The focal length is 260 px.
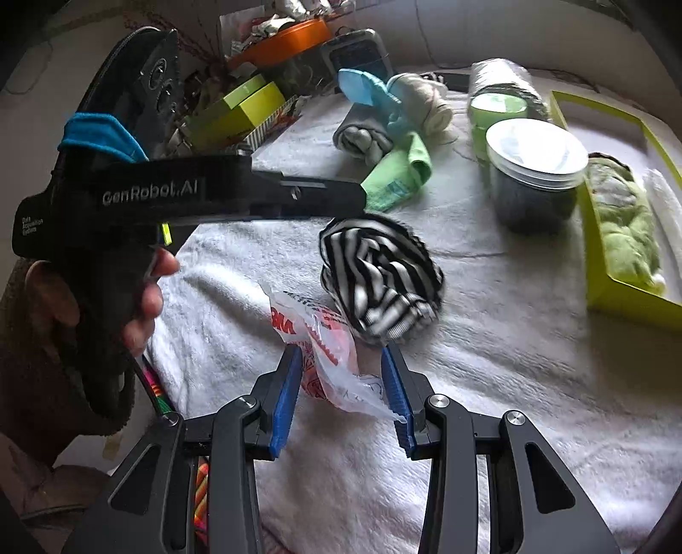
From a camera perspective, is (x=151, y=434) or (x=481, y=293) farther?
(x=481, y=293)

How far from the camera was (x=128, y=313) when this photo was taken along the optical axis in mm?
98

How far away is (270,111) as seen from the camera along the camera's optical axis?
0.512m

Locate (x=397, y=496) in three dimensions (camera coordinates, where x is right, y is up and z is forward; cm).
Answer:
(3.0, -10.8, 10.0)

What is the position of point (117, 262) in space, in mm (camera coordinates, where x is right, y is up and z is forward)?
(-102, 11, 88)

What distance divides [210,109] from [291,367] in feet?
2.106

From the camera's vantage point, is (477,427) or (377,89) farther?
(377,89)

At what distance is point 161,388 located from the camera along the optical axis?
0.728 ft

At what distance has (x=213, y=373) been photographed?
0.196 meters

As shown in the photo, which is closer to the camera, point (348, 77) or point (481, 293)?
point (481, 293)

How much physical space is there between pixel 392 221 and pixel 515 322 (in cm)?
9.5

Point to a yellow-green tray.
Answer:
(631, 298)

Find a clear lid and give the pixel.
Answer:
[533, 171]

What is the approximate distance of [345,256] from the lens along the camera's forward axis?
0.472ft

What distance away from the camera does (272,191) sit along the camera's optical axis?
8.7cm

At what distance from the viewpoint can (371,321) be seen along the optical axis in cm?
13.0

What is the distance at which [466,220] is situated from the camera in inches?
6.78

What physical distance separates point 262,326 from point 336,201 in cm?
12.4

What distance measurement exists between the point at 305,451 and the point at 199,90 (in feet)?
3.625
